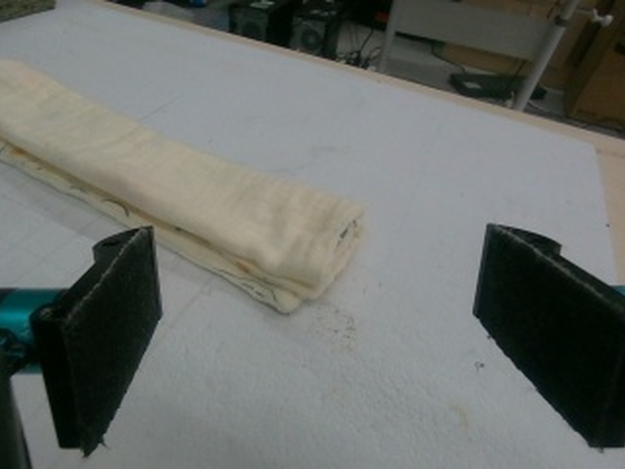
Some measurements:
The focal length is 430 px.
The scene depth at the surface at (299,307) is 206 mm.
Between the surface at (469,155) and the surface at (49,213), the nearer to the camera turns out to be the surface at (49,213).
The picture puts the surface at (575,299) at a depth of 76 mm.
The distance between the lens and the surface at (83,124) is 266 mm.
The picture puts the surface at (442,444) at a depth of 169 mm.
In this image, the depth of the surface at (309,432) is roughly 163 mm.
The distance of the surface at (49,213) from the surface at (575,299) is about 243 mm.
A string stretched from the surface at (469,155) to the surface at (83,124) would measure 282 mm.
